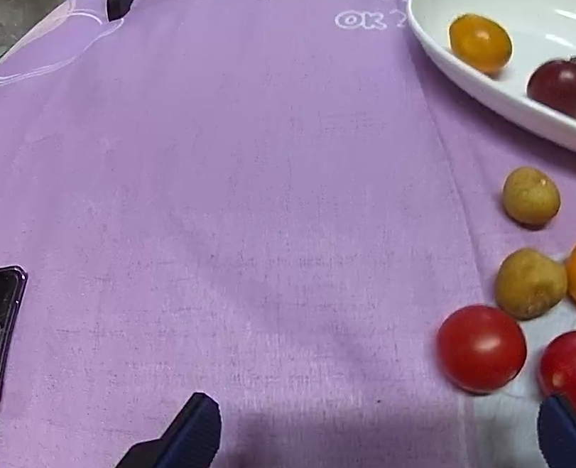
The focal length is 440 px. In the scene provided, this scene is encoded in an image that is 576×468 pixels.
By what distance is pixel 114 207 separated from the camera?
0.212m

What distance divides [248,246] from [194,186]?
1.94 inches

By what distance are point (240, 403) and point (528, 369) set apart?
10.7 centimetres

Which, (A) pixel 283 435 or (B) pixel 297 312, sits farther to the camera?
(B) pixel 297 312

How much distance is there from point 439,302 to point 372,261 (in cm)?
3.2

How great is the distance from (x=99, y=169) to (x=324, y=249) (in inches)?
5.53

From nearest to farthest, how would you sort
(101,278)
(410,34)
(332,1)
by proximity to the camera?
(101,278) → (410,34) → (332,1)

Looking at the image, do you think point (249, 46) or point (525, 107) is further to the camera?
point (249, 46)

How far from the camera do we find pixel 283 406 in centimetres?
14.3

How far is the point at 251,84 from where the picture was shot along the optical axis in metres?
0.265

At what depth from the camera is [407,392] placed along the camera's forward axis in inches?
5.53

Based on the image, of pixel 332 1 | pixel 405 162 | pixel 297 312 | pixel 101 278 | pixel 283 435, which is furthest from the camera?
pixel 332 1

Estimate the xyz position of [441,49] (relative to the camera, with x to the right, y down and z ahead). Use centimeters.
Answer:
(7.9, -10.4, 21.4)

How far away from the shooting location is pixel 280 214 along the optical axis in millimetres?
196

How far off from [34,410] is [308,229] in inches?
5.67

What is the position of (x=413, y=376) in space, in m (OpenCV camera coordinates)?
(0.044, 0.050, 0.144)

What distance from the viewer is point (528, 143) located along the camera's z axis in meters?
0.214

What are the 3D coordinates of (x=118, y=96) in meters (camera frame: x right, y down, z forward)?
(-0.120, -0.095, 0.277)

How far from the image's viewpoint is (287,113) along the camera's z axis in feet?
0.793

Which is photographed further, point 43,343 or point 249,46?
point 249,46

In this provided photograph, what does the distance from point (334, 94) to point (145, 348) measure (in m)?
0.174

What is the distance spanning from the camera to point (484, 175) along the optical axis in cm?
20.0

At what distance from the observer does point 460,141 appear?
21.6 cm
